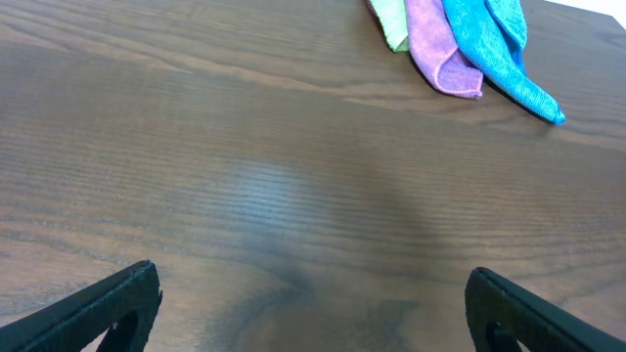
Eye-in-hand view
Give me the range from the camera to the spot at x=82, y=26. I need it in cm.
29.7
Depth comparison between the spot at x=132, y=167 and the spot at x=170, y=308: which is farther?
spot at x=132, y=167
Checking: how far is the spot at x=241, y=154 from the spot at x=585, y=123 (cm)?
38.5
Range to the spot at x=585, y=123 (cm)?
35.7
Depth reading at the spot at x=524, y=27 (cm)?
36.9
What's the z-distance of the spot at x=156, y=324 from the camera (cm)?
17.4
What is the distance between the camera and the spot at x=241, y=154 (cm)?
24.8
